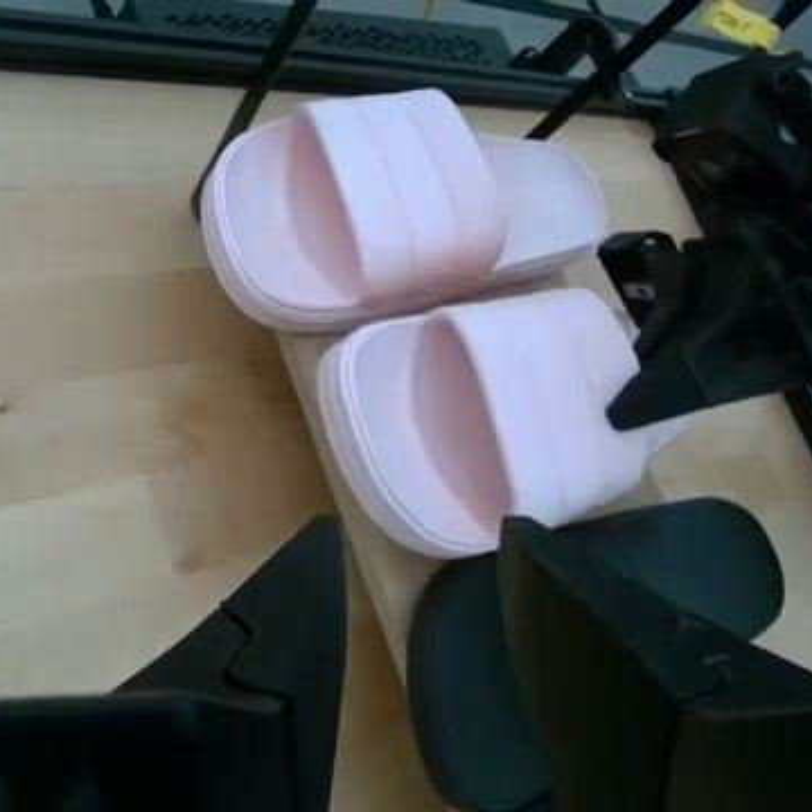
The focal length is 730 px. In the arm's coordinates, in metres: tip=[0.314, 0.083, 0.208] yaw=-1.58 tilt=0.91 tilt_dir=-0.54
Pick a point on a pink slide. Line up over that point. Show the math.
Pink slide: at (380, 213)
Where the gripper would land: (80, 648)
Gap right in the image ≈ 0.071 m
Gap up in the image ≈ 0.167 m
Image right, in the arm's axes = (cos(yaw), sin(yaw)) = (cos(-1.58), sin(-1.58)) = (-0.009, -1.000)
Image up, in the arm's axes = (-sin(yaw), cos(yaw)) = (1.000, -0.009)
Move = gap right · image right + gap up · image up = 0.071 · (-0.009, -1.000) + 0.167 · (1.000, -0.009) = (0.166, -0.073) m
New position = tip + move = (0.314, 0.083) + (0.166, -0.073) = (0.480, 0.010) m
Length of the move = √(0.166² + (-0.073)²) = 0.181 m
Lined up to begin with (within 0.02 m)? 0.181 ≥ 0.02, so no
